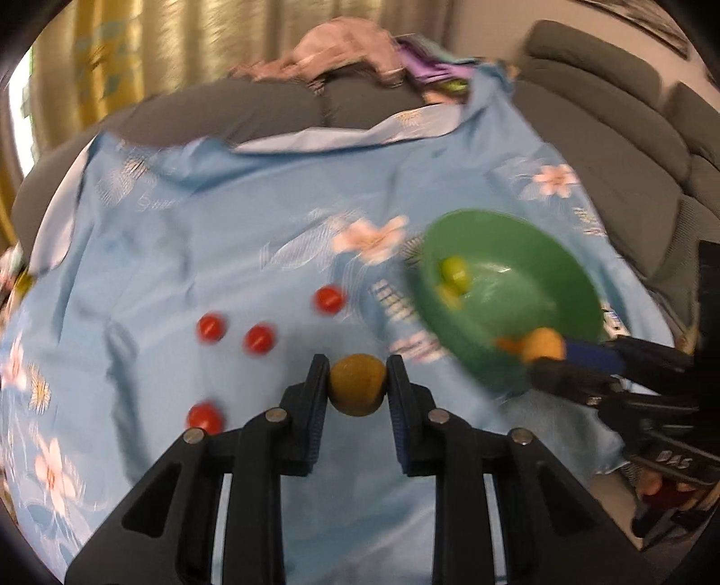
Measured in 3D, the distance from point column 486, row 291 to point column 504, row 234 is 7.4cm.
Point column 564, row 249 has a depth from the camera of 25.4cm.
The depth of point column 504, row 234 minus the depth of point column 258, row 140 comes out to -13.8cm.
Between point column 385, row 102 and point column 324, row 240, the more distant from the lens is point column 385, row 102.
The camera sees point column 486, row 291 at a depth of 30.2cm.
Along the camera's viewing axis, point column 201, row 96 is 36.3cm out.
